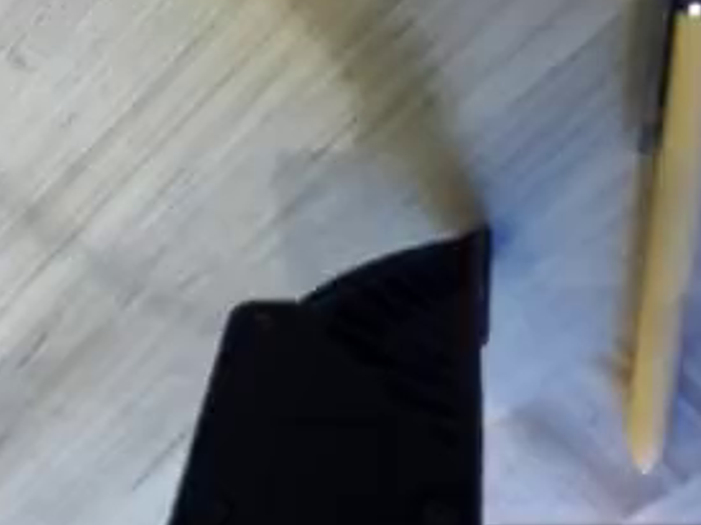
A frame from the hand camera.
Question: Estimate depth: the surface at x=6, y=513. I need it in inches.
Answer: The depth is 10.2 inches.

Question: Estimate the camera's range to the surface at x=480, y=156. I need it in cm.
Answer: About 19.3 centimeters.

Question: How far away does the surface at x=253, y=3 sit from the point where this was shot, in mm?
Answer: 183 millimeters, roughly.

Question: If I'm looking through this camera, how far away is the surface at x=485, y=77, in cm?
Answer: I'd estimate 18.4 centimeters.

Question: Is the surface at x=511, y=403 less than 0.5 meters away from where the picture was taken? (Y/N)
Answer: Y

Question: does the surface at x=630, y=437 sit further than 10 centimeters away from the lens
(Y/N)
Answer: Y

